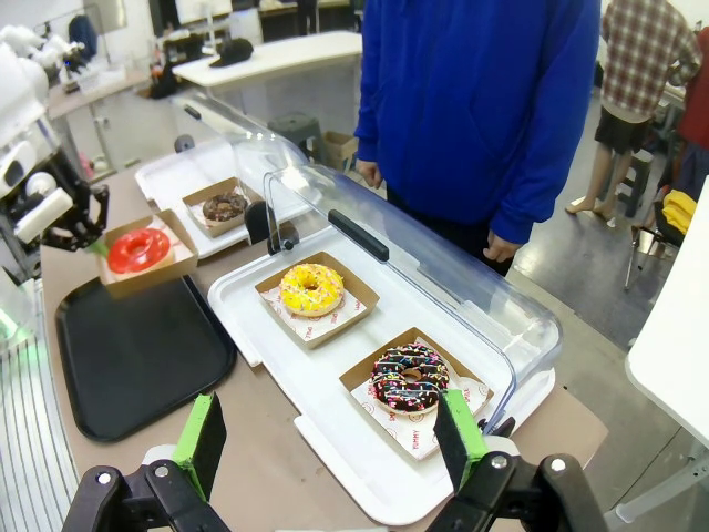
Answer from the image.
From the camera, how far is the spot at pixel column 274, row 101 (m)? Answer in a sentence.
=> Relative to the camera, the spot at pixel column 274, row 101 sits at a depth of 2.747 meters.
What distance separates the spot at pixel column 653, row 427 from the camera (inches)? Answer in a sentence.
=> The range from the camera to the spot at pixel column 653, row 427 is 42.4 inches.
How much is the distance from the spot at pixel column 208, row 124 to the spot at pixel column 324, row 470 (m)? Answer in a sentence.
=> As the crow flies, the spot at pixel column 208, row 124 to the spot at pixel column 324, row 470 is 0.608 meters.
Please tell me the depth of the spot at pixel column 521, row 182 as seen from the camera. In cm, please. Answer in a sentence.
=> Measured from the camera, the spot at pixel column 521, row 182 is 59.1 centimeters away.
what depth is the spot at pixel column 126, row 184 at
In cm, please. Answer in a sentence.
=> The distance from the camera to the spot at pixel column 126, row 184 is 92.1 centimeters.
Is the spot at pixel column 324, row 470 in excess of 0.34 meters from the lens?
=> yep
